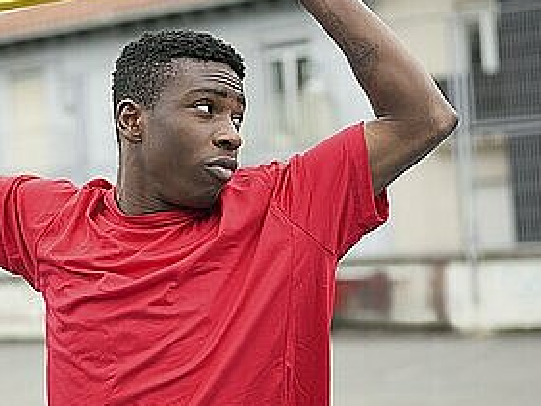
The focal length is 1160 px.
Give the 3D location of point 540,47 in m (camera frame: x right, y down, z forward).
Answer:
(3.05, -1.77, 13.41)

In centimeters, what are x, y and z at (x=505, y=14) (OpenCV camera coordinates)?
(267, -215, 1346)

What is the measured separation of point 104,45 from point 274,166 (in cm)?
1691

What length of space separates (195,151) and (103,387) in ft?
1.22

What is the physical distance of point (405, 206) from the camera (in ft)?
50.7

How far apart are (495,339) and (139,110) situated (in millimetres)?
11737

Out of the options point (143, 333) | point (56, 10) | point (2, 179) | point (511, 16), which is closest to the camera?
point (143, 333)

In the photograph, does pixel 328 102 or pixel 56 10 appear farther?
pixel 56 10

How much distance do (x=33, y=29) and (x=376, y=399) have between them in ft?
36.5

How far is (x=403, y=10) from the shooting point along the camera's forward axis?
16297 mm

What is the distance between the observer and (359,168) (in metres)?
1.71

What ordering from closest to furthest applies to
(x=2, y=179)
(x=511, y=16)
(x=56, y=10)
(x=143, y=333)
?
(x=143, y=333) → (x=2, y=179) → (x=511, y=16) → (x=56, y=10)

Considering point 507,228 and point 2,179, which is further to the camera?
point 507,228

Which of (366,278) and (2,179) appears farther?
(366,278)

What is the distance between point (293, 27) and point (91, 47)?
12.2ft

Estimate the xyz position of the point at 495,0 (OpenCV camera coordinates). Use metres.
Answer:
(3.01, -2.71, 15.83)

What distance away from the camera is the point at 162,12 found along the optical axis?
57.8ft

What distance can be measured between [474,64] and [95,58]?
6.23m

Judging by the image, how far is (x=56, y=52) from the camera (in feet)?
61.0

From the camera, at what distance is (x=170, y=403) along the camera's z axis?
166 cm

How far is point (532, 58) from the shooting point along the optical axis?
1353 cm

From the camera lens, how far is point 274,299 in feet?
5.54

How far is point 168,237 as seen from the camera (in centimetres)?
173
